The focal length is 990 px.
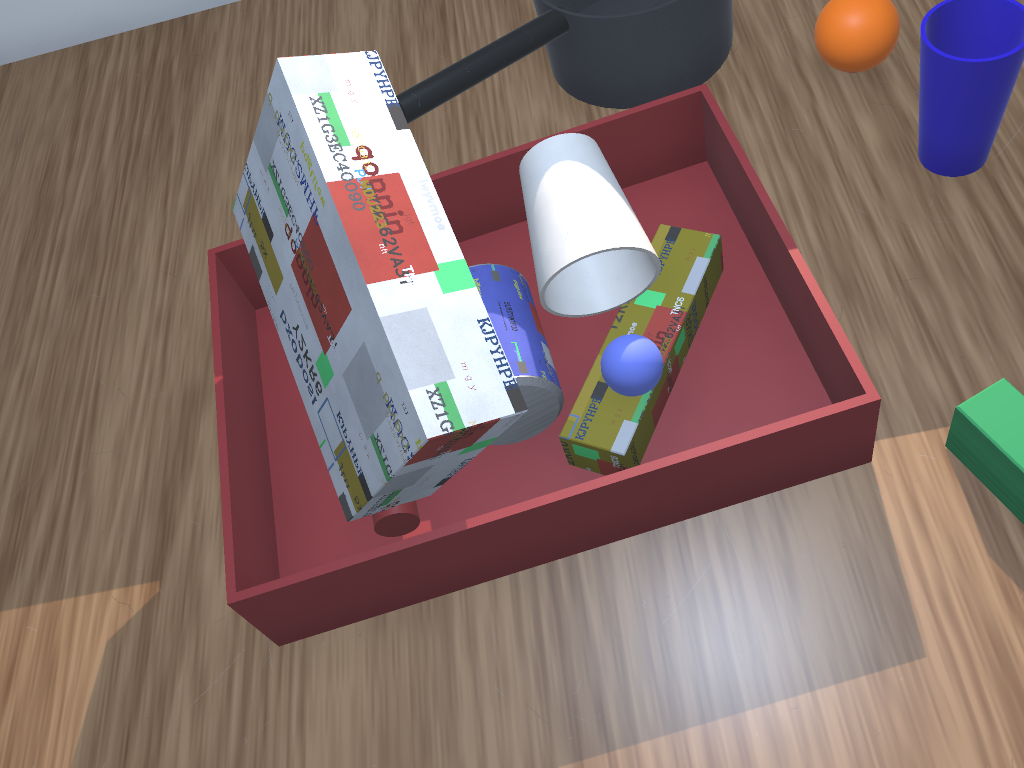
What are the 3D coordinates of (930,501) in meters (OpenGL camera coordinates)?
(0.255, -0.072, -0.605)

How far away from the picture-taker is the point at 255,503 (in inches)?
26.46

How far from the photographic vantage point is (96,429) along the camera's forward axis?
0.788 m

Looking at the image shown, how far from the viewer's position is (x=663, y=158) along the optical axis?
78.5 centimetres

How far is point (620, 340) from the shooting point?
62.4cm

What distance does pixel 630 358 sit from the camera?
614 mm

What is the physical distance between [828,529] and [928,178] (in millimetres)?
301

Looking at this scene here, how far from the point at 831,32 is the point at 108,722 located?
2.398 ft

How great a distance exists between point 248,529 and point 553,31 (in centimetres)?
45.5

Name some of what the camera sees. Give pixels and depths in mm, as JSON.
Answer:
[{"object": "box", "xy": [673, 325], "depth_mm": 668}, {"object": "cup", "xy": [582, 227], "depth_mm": 627}]

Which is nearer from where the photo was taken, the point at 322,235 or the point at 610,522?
the point at 322,235

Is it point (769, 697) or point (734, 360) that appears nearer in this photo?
point (769, 697)

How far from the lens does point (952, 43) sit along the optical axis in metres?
0.702

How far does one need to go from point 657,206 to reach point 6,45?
0.804m

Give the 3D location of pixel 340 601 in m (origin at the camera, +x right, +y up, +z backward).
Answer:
(-0.107, -0.135, -0.617)

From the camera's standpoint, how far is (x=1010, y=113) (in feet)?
2.489

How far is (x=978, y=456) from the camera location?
1.935ft
